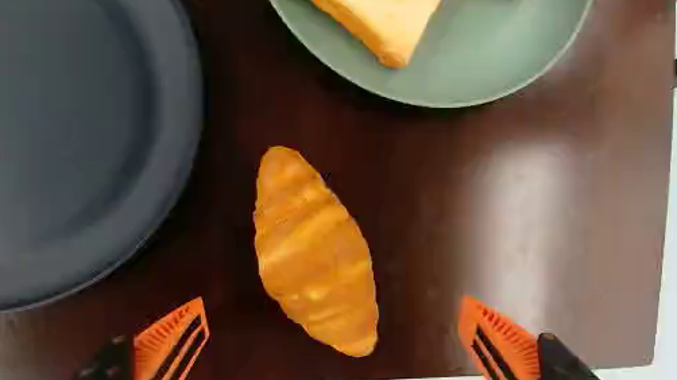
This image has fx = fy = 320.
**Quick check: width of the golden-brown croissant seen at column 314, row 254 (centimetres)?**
6.7 centimetres

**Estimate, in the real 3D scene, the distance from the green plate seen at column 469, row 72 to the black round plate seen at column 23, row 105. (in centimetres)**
28.8 centimetres

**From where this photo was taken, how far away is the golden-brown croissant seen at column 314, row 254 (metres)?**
0.180 metres

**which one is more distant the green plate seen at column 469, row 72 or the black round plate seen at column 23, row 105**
the green plate

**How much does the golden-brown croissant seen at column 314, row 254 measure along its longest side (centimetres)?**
11.9 centimetres

